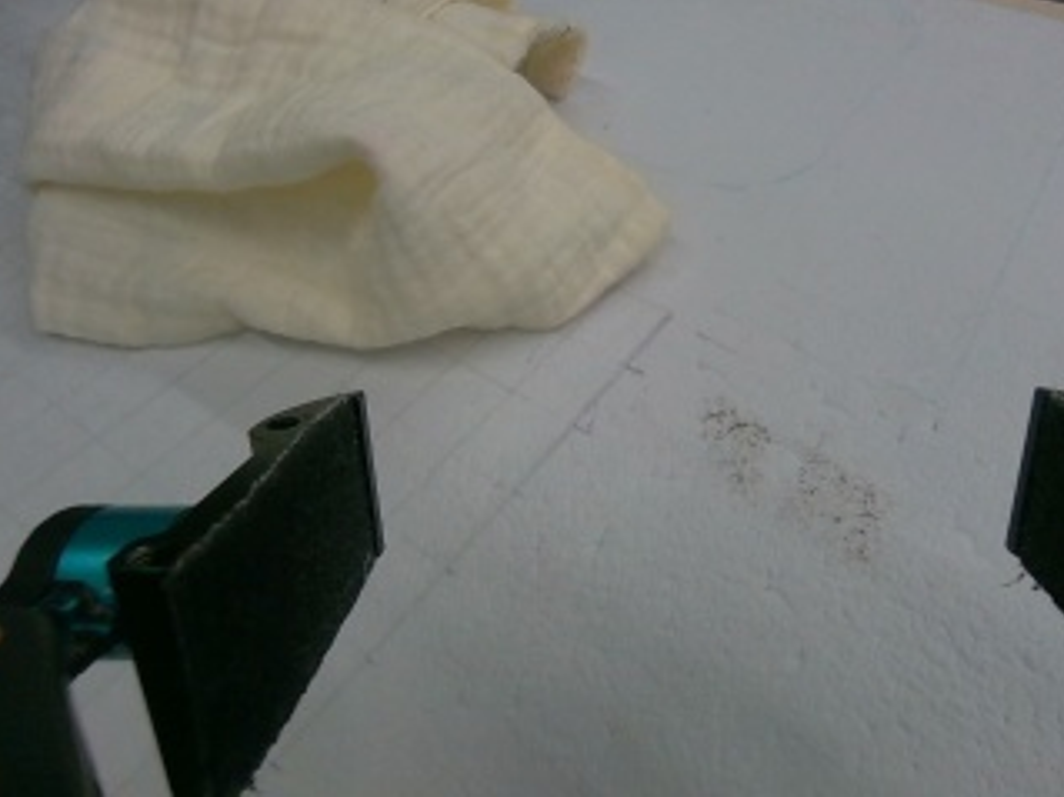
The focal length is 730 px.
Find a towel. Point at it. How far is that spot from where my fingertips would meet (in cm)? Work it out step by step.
Where the fingertips would meet: pixel (673, 451), depth ≈ 11.2 cm
Towel: pixel (308, 171), depth ≈ 17.6 cm
Forward = object depth - fingertip depth = 17.6 - 11.2 = 6.4 cm
Right of the fingertips ≈ -8.4 cm
Down from the fingertips ≈ -6.4 cm
Total distance = sqrt(forward^2 + right^2 + down^2) = sqrt(6.4^2 + (-8.4)^2 + (-6.4)^2) = 12.3 cm
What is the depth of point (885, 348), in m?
0.198
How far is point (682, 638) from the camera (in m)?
0.148
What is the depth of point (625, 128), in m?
0.269
